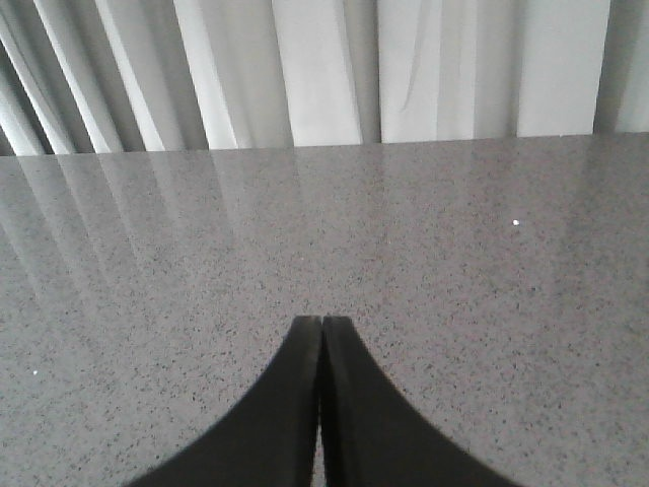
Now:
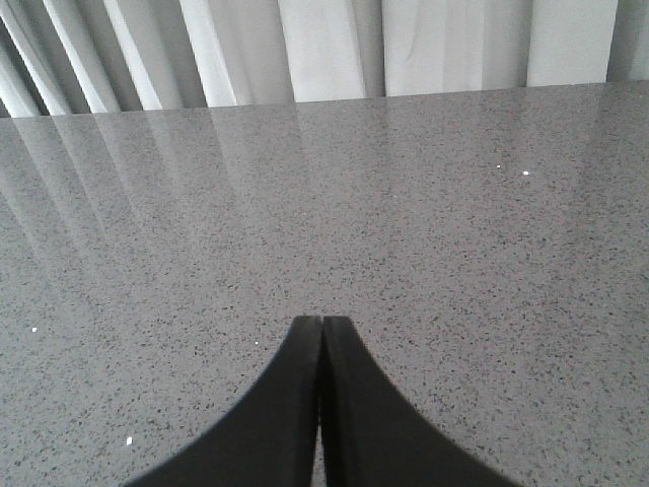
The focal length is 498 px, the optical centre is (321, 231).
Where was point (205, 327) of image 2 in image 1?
[203, 372]
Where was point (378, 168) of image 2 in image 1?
[374, 214]
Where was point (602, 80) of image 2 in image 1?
[589, 132]
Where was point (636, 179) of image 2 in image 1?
[621, 230]
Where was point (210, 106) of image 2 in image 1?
[211, 148]
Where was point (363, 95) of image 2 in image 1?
[360, 142]
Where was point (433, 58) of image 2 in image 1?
[427, 108]
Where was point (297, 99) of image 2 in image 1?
[296, 144]
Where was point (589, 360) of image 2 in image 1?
[577, 410]
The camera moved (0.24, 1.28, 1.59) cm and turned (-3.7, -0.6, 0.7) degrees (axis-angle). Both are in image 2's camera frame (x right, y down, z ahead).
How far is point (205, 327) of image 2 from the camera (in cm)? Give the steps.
In image 1: (203, 372)
Lens distortion: small
Corrected for the turn = (203, 372) rotated by (3.7, 0.6, -0.7) degrees = (212, 339)
Parallax in y = 339 − 327 = 12 px
Pixels from centre = 339 − 231 = 108 px
Depth = (focal length × move down − pixels from centre × move ahead) / parallax = (498 × 1.28 − 108 × 1.59) / 12 = (637.44 − 171.72) / 12 = 465.72 / 12 = 38.8 cm
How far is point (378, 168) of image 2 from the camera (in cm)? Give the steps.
In image 1: (374, 214)
Lens distortion: small
Corrected for the turn = (374, 214) rotated by (3.7, 0.6, -0.7) degrees = (379, 181)
Parallax in y = 181 − 168 = 13 px
Pixels from centre = 181 − 231 = -50 px
Depth = (focal length × move down − pixels from centre × move ahead) / parallax = (498 × 1.28 − (-50) × 1.59) / 13 = (637.44 − (-79.5)) / 13 = 716.94 / 13 = 55.1 cm
